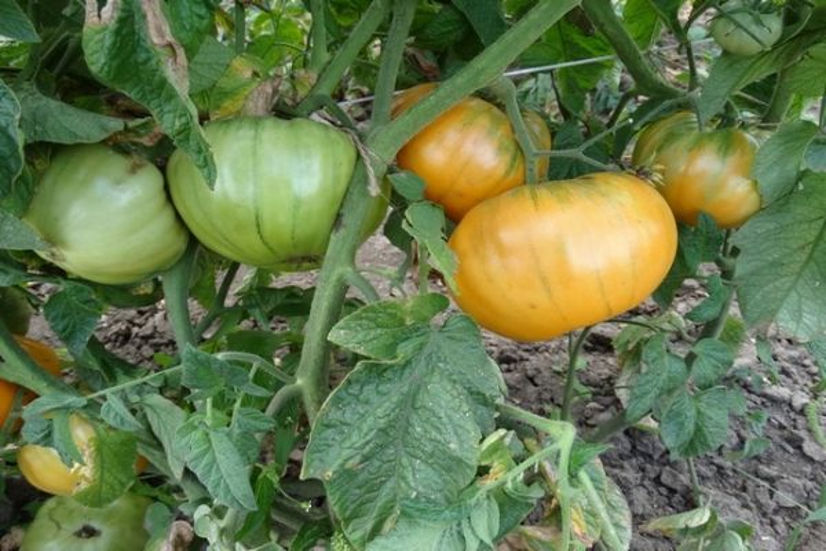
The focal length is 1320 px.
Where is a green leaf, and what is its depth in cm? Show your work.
Position in the image: (406, 429)
Edges: (335, 511), (481, 340)
Span in the image = √((481 − 335)² + (511 − 340)²) = 225 px
True span ≈ 10.4 cm
Depth = focal length × true span / span in the image = 1320 × 10.4 / 225 = 61.0 cm
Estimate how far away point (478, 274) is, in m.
0.659
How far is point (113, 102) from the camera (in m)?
0.719
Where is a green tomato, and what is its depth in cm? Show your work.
Position in the image: (269, 192)
Edges: (172, 197), (384, 194)
Span in the image = √((384 − 172)² + (197 − 194)²) = 212 px
True span ≈ 10.5 cm
Depth = focal length × true span / span in the image = 1320 × 10.5 / 212 = 65.4 cm
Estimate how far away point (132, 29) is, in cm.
51.9
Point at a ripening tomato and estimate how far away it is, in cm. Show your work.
Position in the image: (562, 255)
Edges: (457, 285), (675, 222)
Span in the image = √((675 − 457)² + (285 − 222)²) = 227 px
True span ≈ 11.2 cm
Depth = focal length × true span / span in the image = 1320 × 11.2 / 227 = 65.1 cm
